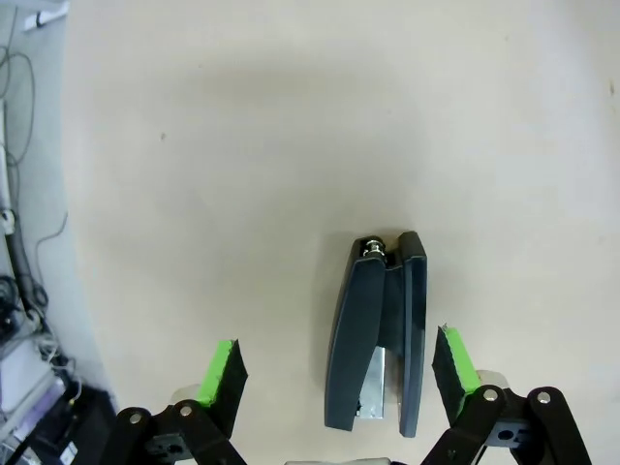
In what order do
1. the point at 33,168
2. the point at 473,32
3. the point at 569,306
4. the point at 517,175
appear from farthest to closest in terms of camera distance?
the point at 33,168, the point at 569,306, the point at 517,175, the point at 473,32

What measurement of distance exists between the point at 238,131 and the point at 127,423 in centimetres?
13.4

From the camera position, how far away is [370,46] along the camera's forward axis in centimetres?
14.3

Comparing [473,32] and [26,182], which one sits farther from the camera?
[26,182]

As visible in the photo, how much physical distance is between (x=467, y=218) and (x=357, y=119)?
75mm

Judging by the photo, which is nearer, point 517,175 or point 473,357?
point 517,175

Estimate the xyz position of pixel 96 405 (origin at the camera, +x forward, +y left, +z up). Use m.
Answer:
(1.349, 1.075, -0.751)

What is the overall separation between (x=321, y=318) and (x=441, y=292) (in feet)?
0.225

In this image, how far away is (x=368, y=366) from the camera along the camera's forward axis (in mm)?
167

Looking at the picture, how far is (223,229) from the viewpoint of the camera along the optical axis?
0.580ft

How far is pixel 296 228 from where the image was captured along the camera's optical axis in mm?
175

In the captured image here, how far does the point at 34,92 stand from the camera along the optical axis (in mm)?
936

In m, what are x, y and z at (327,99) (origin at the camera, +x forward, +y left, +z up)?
(0.153, -0.005, 0.071)

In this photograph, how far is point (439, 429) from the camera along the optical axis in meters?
0.224

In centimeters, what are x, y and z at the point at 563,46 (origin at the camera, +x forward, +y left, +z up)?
(13.3, -13.3, 11.1)

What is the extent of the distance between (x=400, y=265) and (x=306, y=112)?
8.3 cm

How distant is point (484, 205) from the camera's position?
16.7 centimetres

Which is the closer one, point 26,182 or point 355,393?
point 355,393

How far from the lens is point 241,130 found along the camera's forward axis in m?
0.159

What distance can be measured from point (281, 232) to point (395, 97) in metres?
0.087

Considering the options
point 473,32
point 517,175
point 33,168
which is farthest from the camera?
point 33,168

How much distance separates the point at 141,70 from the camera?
0.487 ft

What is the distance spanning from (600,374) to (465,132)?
0.229 meters
